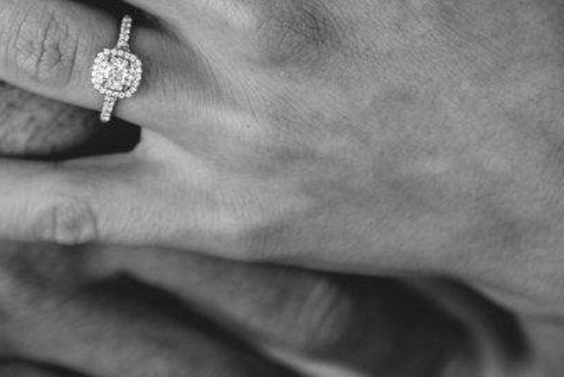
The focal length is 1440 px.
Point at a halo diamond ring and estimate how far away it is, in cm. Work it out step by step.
Position in the image: (115, 71)
Endpoints: (106, 123), (129, 15)
Size in pixels = √((129 − 106)² + (123 − 15)²) = 110 px
True size ≈ 1.7 cm
Depth = focal length × true size / size in pixels = 1440 × 1.7 / 110 = 22.3 cm
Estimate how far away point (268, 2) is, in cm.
22.3
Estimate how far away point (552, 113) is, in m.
0.235
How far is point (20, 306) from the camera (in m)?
0.259
